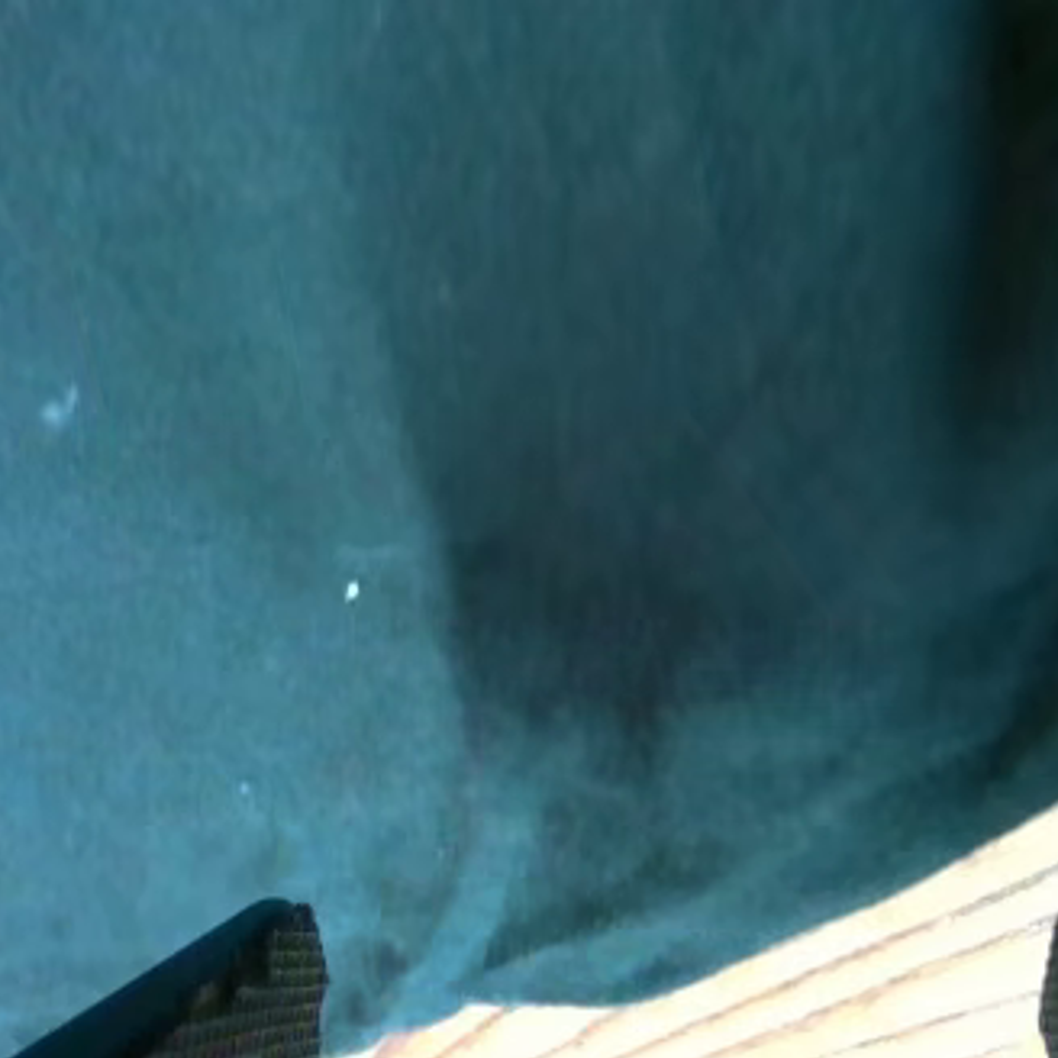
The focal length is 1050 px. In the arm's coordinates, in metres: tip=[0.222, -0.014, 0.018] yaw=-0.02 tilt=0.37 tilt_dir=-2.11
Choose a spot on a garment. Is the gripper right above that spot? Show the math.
Garment: at (491, 466)
Going straight down, the gripper lands at: (729, 727)
Offset right in the picture ~ -0.025 m
Offset up in the picture ~ 0.031 m
Picture right, in the arm's axes = (cos(yaw), sin(yaw)) = (cos(-0.02), sin(-0.02)) = (1.000, -0.020)
Picture up, in the arm's axes = (-sin(yaw), cos(yaw)) = (0.020, 1.000)
Move = offset right * picture right + offset up * picture up = -0.025 * (1.000, -0.020) + 0.031 * (0.020, 1.000) = (-0.024, 0.032) m
Target = tip + move = (0.222, -0.014) + (-0.024, 0.032) = (0.198, 0.018) m
Distance to move = sqrt((-0.024)**2 + 0.032**2) = 0.040 m
Lined up (within 0.02 m)? 0.040 >= 0.02, so no
